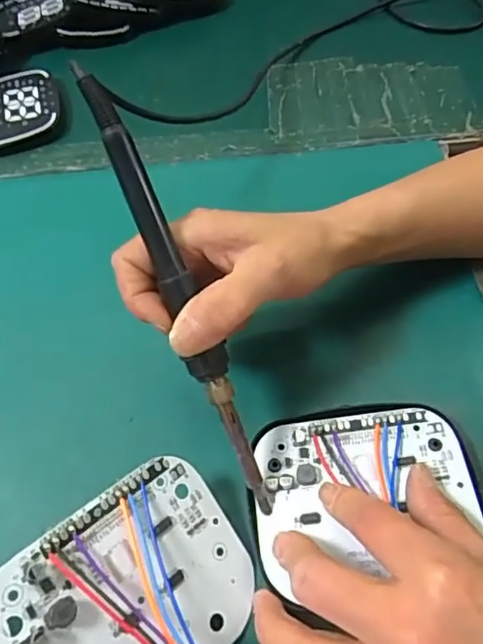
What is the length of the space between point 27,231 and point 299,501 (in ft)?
0.872

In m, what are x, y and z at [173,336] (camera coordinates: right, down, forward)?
(-0.029, 0.006, 0.237)

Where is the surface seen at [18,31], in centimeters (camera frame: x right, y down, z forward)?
(-22.5, -29.5, 53.2)

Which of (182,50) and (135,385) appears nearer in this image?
(135,385)

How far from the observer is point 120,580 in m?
0.239

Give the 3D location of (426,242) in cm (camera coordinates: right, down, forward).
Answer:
(10.4, -4.5, 30.3)

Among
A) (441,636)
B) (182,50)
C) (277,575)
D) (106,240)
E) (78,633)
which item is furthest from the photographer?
(182,50)

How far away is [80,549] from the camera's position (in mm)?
235

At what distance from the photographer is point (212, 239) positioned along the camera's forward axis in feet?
0.828

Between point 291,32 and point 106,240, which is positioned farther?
point 291,32

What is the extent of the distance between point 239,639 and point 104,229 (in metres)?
0.260

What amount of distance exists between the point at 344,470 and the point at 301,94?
33.0 cm

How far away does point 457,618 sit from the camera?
0.623 ft

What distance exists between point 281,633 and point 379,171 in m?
0.331

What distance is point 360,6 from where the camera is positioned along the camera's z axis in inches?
22.51

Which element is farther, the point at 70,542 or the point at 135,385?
the point at 135,385

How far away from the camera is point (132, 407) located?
1.049 ft

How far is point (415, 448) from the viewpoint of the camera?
28.2cm

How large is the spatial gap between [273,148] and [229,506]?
0.275 metres

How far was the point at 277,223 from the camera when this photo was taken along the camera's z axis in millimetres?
261

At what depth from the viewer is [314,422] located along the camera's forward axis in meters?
0.294

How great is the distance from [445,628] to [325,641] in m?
0.047

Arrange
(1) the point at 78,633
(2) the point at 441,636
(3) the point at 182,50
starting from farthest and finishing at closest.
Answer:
(3) the point at 182,50
(1) the point at 78,633
(2) the point at 441,636
